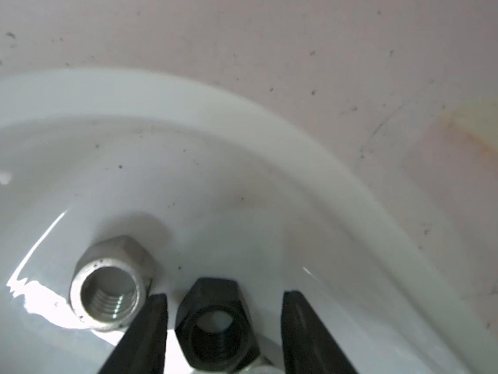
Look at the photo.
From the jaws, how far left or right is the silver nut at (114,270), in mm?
37 millimetres left
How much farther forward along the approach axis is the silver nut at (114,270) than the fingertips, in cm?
0.7 centimetres
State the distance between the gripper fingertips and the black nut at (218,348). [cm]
1.3 centimetres
